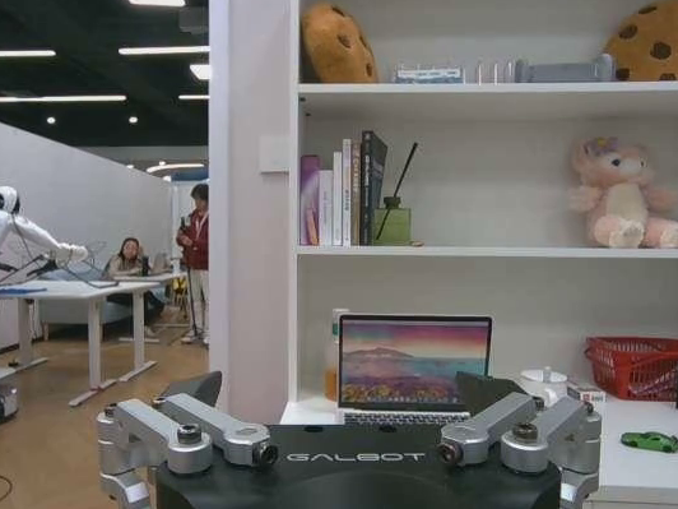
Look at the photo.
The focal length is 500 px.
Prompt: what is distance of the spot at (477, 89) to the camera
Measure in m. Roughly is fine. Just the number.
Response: 1.1

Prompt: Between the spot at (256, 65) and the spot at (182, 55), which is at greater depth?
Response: spot at (182, 55)

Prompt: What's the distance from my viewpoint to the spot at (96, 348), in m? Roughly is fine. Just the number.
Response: 3.3

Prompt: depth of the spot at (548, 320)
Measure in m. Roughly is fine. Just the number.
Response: 1.3

